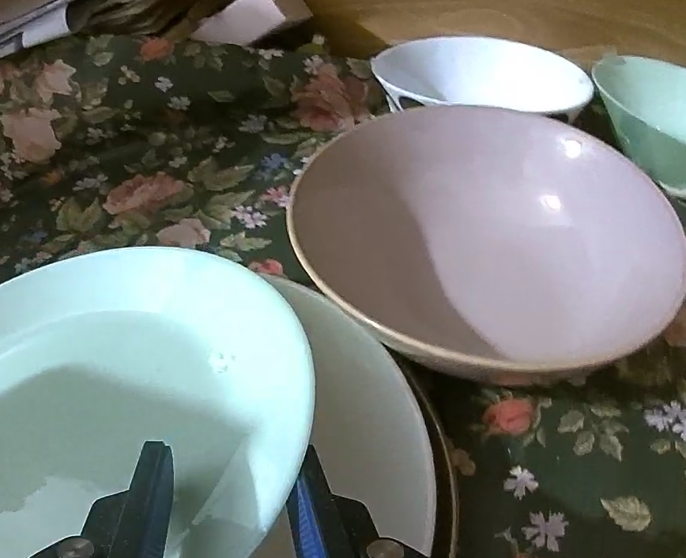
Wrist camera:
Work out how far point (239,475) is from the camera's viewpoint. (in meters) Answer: 0.108
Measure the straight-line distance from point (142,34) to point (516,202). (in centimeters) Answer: 26.3
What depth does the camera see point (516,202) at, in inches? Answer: 9.0
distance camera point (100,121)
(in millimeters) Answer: 317
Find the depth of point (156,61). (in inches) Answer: 11.6
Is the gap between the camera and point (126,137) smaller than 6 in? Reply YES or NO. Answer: NO
